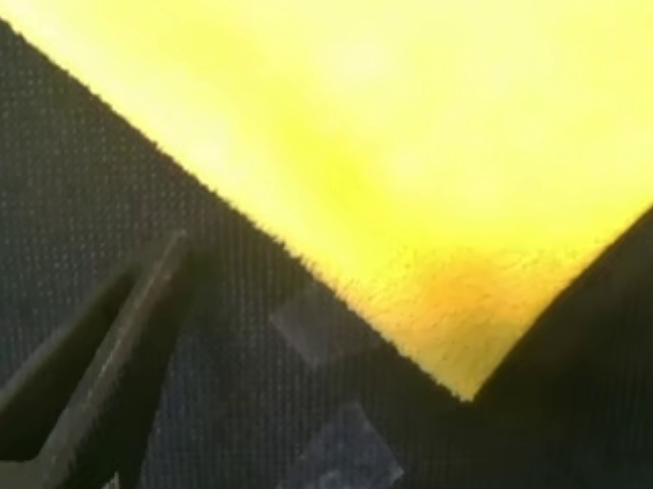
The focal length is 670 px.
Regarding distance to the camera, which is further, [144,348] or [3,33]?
[3,33]

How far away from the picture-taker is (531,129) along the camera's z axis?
0.388 ft

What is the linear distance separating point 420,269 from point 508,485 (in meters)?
0.05

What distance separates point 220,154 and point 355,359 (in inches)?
1.87

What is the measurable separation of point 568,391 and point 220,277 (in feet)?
0.24

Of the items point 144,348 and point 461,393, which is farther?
point 461,393

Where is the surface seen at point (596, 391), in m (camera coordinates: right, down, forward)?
(0.055, 0.030, 0.129)

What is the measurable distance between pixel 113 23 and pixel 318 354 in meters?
0.07

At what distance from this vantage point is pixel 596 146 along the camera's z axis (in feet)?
0.39

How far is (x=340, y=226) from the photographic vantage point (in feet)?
0.40

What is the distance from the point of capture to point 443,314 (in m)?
0.12

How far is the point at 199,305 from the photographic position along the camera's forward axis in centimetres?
13.4

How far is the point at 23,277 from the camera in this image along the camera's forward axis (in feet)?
0.45

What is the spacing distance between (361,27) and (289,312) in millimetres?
55

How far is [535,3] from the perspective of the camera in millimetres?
115

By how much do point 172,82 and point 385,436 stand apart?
0.262ft

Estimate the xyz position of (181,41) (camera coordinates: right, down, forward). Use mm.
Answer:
(-25, -35, 120)

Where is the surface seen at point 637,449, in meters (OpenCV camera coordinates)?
(0.065, 0.043, 0.131)

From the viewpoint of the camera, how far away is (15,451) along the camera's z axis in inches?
3.31

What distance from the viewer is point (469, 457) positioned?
13.4cm
